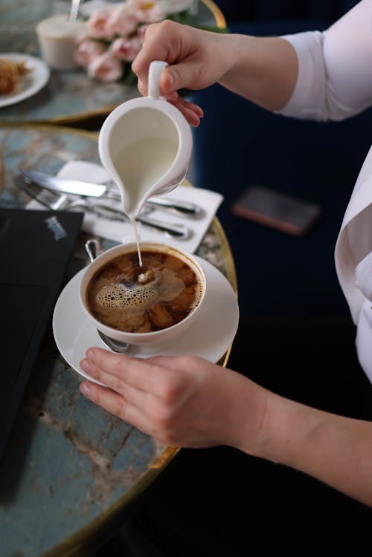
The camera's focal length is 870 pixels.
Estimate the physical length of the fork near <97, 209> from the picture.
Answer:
In real life, the fork near <97, 209> is about 0.191 m long.
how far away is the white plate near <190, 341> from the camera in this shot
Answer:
Looking through the camera, the white plate near <190, 341> is about 0.749 m away.
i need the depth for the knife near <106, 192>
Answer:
In this image, the depth of the knife near <106, 192> is roughly 0.909 m.
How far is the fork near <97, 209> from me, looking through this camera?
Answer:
Relative to the camera, the fork near <97, 209> sits at a depth of 0.906 m.
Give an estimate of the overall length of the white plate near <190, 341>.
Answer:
Lengthwise, the white plate near <190, 341> comes in at around 0.160 m.
